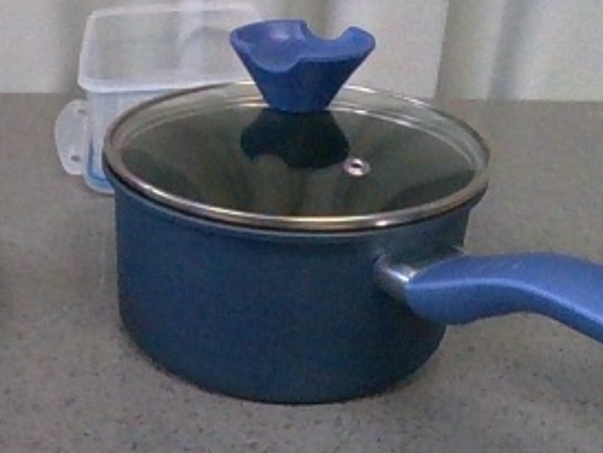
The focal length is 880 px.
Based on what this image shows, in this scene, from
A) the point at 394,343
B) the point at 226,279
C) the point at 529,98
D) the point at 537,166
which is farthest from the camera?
the point at 529,98

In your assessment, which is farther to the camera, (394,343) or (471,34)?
(471,34)

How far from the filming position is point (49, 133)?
657mm

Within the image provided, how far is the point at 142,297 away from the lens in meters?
0.380

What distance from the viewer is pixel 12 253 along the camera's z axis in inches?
18.92

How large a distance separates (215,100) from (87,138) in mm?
203

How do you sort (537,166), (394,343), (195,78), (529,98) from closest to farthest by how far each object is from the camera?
(394,343)
(537,166)
(195,78)
(529,98)

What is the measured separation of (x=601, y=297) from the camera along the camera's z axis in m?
0.283

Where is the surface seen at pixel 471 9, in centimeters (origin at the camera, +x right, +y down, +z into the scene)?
(13.8, -17.9, 78.5)

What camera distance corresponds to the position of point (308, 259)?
33.7 cm

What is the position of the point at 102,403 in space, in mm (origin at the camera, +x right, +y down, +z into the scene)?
(-84, 75, 364)

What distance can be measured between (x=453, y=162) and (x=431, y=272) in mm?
73

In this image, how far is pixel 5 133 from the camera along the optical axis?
0.652m

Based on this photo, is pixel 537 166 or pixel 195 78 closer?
pixel 537 166

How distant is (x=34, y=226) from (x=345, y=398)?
23.5 centimetres

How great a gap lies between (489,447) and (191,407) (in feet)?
0.402

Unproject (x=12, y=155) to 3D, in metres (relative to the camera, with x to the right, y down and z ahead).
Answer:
(-0.206, -0.051, 0.613)

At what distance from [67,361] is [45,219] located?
0.156m

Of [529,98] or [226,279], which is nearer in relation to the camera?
[226,279]

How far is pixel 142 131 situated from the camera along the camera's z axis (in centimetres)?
40.3

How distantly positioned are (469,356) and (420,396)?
0.042m

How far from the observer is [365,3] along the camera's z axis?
2.472ft

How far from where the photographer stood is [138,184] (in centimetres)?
35.3
